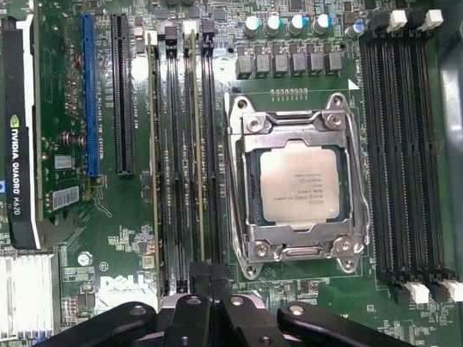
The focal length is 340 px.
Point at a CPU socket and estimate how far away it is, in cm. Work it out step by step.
Pixel: (299, 185)
Edges: (228, 187), (362, 179)
Span in pixels = √((362 − 228)² + (187 − 179)²) = 134 px
Real span ≈ 7.6 cm
Depth = focal length × real span ÷ span in pixels = 340 × 7.6 ÷ 134 = 19.3 cm
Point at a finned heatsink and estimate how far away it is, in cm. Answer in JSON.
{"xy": [8, 297], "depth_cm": 17.8}
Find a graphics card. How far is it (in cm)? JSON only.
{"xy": [21, 125], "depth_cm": 12.4}
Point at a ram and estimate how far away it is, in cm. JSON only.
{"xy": [196, 160], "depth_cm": 19.3}
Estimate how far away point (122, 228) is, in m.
0.19
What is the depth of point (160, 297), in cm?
18.7
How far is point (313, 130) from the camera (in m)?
0.19
